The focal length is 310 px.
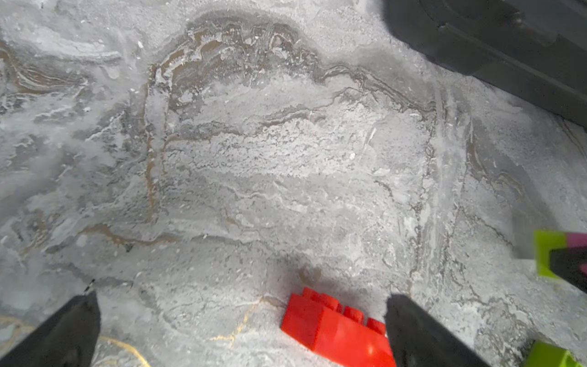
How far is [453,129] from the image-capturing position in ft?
0.90

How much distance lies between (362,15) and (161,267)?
221 mm

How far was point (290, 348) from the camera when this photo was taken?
0.600 ft

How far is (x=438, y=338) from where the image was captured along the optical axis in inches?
3.46

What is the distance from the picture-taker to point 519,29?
0.22 metres

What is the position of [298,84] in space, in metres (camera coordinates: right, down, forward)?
(0.003, -0.063, 0.203)

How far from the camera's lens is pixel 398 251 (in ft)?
0.75

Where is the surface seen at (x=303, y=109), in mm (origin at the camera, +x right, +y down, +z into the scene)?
(5, -47, 202)

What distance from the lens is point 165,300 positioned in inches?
5.92

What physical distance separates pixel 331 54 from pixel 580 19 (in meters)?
0.17

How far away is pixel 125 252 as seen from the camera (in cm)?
14.2

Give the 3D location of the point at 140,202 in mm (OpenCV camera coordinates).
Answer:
(-78, 9, 147)

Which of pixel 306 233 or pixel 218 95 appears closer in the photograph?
pixel 218 95

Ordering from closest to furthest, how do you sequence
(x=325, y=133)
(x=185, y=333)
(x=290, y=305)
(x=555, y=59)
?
(x=185, y=333), (x=290, y=305), (x=325, y=133), (x=555, y=59)

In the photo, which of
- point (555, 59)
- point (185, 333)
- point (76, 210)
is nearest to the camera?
point (76, 210)

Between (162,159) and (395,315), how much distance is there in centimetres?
12.1

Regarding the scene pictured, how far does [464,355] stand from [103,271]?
0.14 meters

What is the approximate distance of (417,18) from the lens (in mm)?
223

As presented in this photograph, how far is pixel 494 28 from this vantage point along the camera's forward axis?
0.22m

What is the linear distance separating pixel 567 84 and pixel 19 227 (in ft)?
1.25

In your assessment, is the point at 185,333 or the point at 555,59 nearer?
the point at 185,333

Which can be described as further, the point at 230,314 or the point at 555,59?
the point at 555,59

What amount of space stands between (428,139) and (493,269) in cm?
10.4
